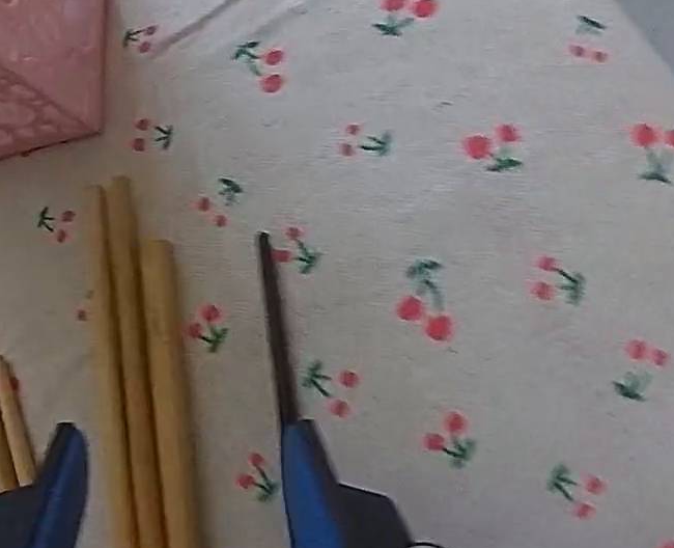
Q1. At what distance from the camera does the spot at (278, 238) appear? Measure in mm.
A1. 159 mm.

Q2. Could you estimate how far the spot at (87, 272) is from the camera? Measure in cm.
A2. 16.8 cm.

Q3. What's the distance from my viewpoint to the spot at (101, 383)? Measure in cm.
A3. 15.8 cm.

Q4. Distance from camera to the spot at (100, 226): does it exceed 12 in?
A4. Nope.

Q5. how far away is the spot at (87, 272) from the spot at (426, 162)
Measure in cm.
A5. 9.6 cm.

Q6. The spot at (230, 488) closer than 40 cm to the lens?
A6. Yep.

